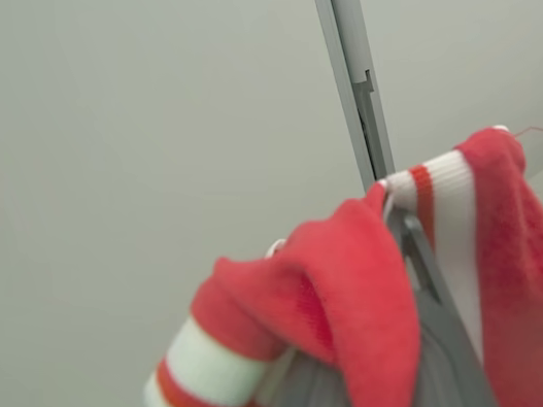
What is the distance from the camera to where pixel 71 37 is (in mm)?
546

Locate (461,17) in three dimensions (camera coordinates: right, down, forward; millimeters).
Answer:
(320, -323, 807)

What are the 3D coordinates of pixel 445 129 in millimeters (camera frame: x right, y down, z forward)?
(304, -132, 845)

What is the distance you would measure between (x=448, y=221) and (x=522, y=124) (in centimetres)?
100.3

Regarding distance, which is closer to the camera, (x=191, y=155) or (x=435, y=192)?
(x=435, y=192)

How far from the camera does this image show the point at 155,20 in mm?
580

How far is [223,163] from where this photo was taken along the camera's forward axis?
0.652 meters

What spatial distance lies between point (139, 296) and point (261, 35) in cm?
34.4

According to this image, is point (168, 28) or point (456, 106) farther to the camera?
point (456, 106)

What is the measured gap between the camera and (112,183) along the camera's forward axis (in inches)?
23.34

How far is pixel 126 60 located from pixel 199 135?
4.41 inches

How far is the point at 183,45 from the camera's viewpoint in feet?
1.969

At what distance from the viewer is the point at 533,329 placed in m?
0.099

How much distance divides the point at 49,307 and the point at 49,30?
0.914ft

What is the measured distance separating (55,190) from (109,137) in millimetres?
74

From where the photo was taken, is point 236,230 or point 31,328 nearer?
point 31,328

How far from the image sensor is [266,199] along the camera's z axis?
2.268 feet

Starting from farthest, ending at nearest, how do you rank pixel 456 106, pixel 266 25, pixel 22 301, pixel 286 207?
1. pixel 456 106
2. pixel 286 207
3. pixel 266 25
4. pixel 22 301

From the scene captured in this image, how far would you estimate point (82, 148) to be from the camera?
22.55 inches

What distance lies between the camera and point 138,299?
24.86 inches

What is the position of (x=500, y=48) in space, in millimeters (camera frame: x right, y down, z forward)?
(426, -296, 874)

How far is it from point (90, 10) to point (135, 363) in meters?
0.391

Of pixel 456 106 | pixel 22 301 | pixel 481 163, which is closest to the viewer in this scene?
pixel 481 163
